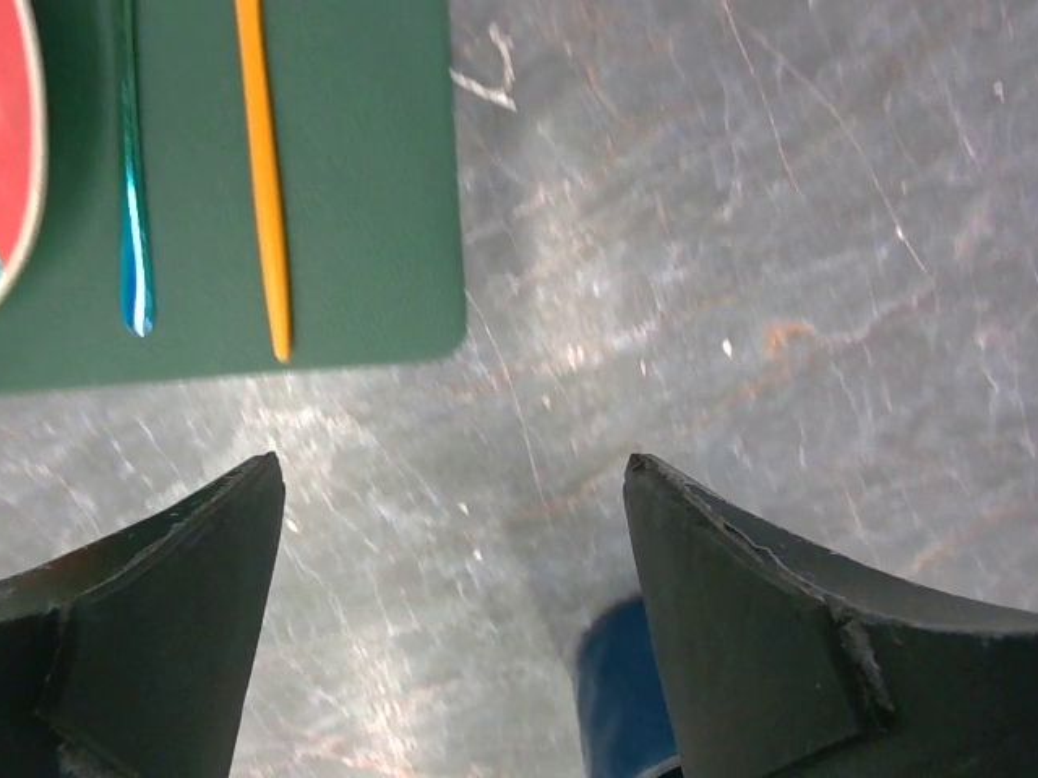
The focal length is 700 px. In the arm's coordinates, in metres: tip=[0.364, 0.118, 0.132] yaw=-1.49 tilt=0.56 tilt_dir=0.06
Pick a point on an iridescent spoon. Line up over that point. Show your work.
Iridescent spoon: pixel (137, 271)
Spot straight below the gripper: (452, 331)
Error right in the image ≈ -0.114 m
Error up in the image ≈ 0.023 m
Image right, in the arm's axes = (cos(yaw), sin(yaw)) = (cos(-1.49), sin(-1.49)) = (0.081, -0.997)
Image up, in the arm's axes = (-sin(yaw), cos(yaw)) = (0.997, 0.081)
Move = error right × image right + error up × image up = -0.114 × (0.081, -0.997) + 0.023 × (0.997, 0.081) = (0.014, 0.116) m
Goal = tip + move = (0.364, 0.118) + (0.014, 0.116) = (0.378, 0.234) m
Length of the move = √(0.014² + 0.116²) = 0.117 m
Already lined up (within 0.02 m)? 0.117 ≥ 0.02, so no
